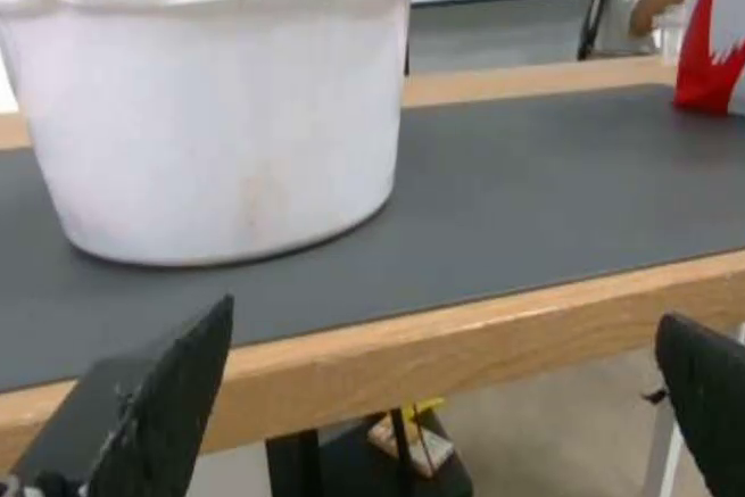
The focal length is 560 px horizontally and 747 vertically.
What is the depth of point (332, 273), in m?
0.269
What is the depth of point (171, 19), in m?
0.216
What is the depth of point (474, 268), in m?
0.269
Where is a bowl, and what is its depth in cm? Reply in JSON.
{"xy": [207, 113], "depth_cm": 23.7}
